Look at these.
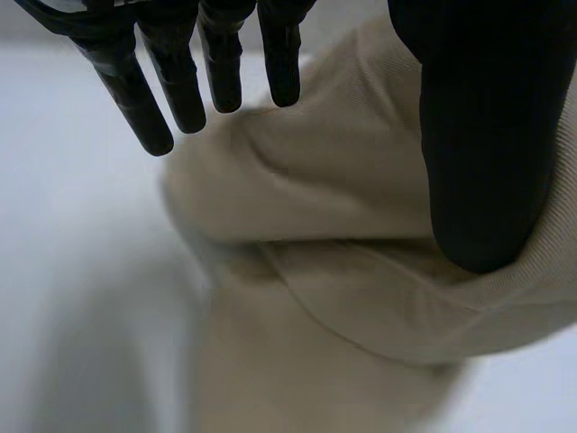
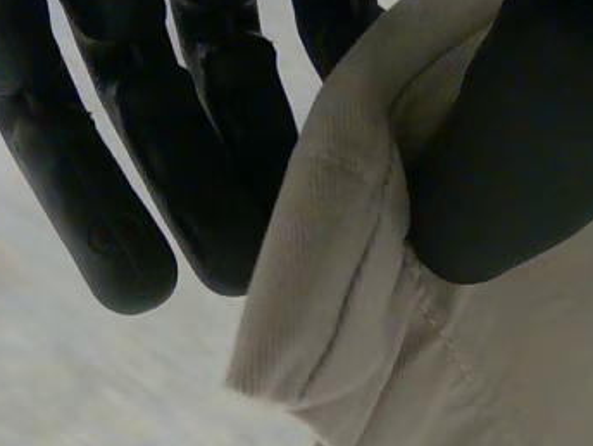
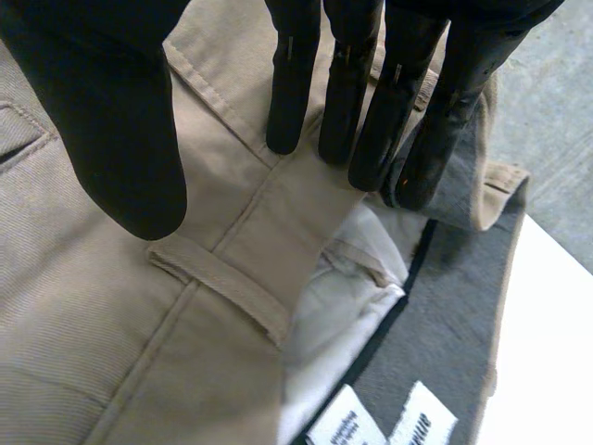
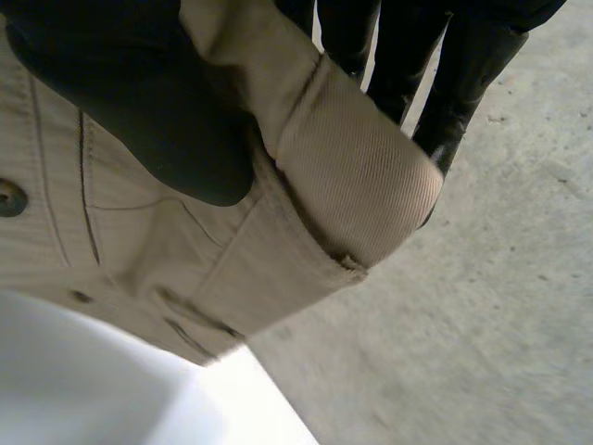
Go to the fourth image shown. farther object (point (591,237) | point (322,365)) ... Point (322,365)
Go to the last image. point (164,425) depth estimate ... 42.0 cm
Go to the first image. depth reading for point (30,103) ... 45.5 cm
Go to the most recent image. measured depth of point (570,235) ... 53.0 cm
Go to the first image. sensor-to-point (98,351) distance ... 29.1 cm
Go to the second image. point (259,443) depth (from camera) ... 70.5 cm
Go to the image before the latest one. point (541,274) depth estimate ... 39.3 cm
